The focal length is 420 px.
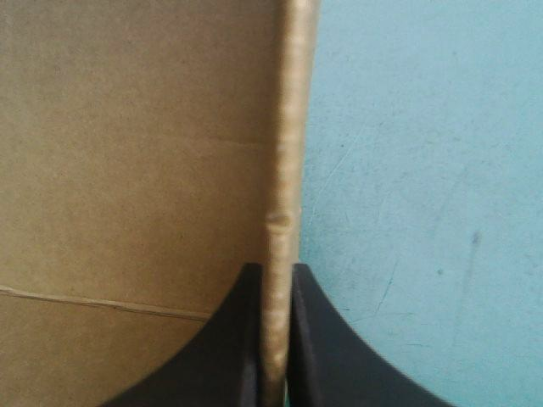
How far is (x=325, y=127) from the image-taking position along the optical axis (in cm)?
32.6

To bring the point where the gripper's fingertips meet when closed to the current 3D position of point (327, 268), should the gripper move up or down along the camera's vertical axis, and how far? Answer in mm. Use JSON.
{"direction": "down", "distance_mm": 31}

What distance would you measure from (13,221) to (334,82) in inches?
9.45

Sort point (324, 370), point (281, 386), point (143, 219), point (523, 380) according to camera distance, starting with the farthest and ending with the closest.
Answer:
point (523, 380)
point (143, 219)
point (281, 386)
point (324, 370)

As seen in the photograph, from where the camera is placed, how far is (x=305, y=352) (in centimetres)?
7.7

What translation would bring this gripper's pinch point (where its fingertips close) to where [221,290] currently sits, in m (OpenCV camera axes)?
(-0.022, 0.013, 0.056)

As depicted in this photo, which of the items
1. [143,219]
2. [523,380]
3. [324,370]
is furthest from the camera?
[523,380]

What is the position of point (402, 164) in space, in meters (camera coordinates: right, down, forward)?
(0.102, -0.015, 0.324)

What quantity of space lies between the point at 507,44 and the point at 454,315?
0.218 m

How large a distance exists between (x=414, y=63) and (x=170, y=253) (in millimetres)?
255

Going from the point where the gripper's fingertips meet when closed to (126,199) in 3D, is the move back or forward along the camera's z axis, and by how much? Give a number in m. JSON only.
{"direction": "forward", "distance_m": 0.053}

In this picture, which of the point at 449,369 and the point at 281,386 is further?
the point at 449,369

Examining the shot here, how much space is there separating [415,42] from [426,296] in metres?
0.197

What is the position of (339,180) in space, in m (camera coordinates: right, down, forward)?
(0.053, -0.003, 0.321)

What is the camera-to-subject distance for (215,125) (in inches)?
6.63

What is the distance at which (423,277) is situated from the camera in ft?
1.023

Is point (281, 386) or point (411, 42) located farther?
point (411, 42)

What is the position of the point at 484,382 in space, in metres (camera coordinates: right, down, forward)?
(0.153, 0.142, 0.302)

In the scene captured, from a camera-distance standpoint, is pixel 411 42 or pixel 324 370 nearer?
pixel 324 370

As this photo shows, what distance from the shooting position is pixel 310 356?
0.075 m

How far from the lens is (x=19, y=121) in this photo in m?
0.172

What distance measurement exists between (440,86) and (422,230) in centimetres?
11.5

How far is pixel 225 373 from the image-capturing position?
6.8 cm

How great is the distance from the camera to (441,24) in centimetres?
34.0

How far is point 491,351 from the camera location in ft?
1.001

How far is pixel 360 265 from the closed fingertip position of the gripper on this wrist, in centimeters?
20.2
